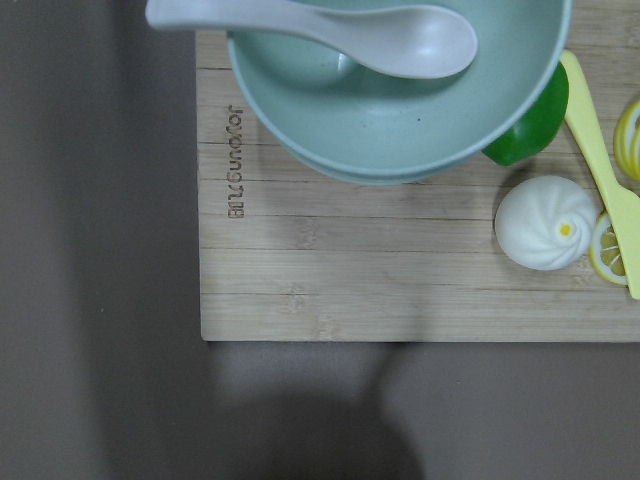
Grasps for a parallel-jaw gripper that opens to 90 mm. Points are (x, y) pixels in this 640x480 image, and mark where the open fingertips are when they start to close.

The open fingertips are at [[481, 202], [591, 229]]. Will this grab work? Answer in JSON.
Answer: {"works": true}

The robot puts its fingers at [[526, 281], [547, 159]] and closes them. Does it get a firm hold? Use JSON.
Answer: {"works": true}

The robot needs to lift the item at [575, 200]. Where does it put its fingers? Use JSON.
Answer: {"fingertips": [[518, 279], [553, 159]]}

